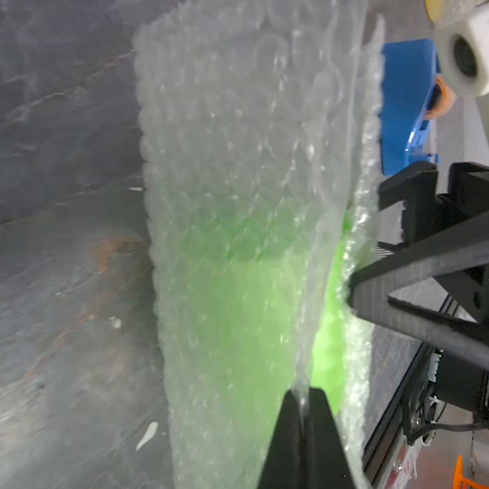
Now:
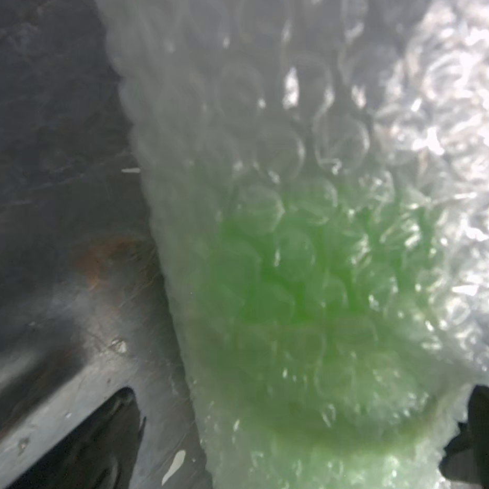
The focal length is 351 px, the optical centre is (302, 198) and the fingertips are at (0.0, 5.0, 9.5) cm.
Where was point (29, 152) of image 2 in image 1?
[71, 170]
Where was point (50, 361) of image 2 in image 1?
[66, 325]
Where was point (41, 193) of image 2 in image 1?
[75, 198]
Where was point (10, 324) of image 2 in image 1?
[42, 292]
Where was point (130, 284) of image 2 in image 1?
[127, 273]
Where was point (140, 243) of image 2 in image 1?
[137, 243]
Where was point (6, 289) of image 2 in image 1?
[44, 265]
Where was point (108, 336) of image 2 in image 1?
[108, 313]
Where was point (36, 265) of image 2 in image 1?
[66, 250]
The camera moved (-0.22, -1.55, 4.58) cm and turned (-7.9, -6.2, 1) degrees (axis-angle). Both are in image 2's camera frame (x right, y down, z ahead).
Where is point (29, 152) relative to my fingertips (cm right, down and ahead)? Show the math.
Match in image 1: (71, 170)
Lens distortion: small
With the camera's turn undone = (71, 170) rotated by (7.9, 6.2, -1) degrees = (117, 127)
Disparity in x = 117 - 29 = 88 px
Pixels from centre = 117 - 302 = -185 px
Depth = (focal length · move right - pixels from centre · move ahead) / disparity = (351 · (-0.22) - (-185) · 4.58) / 88 = (-77.22 - (-847.3)) / 88 = 770.08 / 88 = 8.8 cm
Right of the camera = (x - centre x) · depth / focal length = (29 - 302) · 8.8 / 351 = -6.8 cm
Down from the camera = (y - centre y) · depth / focal length = (152 - 198) · 8.8 / 351 = -1.2 cm
From the fingertips = (right, down, depth) - fingertips = (-6.8, -1.2, 8.8) - (0.0, 5.0, 9.5) = (-6.8, -6.2, -0.7) cm
If I closed now, would that point be between the fingertips? no
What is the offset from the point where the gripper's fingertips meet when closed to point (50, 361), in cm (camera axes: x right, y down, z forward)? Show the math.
Match in image 1: (66, 325)
Lens distortion: small
With the camera's turn undone = (66, 325) rotated by (7.9, 6.2, -1) degrees = (127, 270)
Disparity in y = 270 - 361 = -91 px
Pixels from centre = 270 - 198 = 72 px
Depth = (focal length · move down - pixels from centre · move ahead) / disparity = (351 · (-1.55) - 72 · 4.58) / (-91) = (-544.05 - 329.76) / (-91) = -873.81 / (-91) = 9.6 cm
Right of the camera ≈ -6.9 cm
Down from the camera ≈ 4.2 cm
From the fingertips = (right, down, depth) - fingertips = (-6.9, 4.2, 9.6) - (0.0, 5.0, 9.5) = (-6.9, -0.8, 0.1) cm
If I closed now, would that point be between the fingertips? no
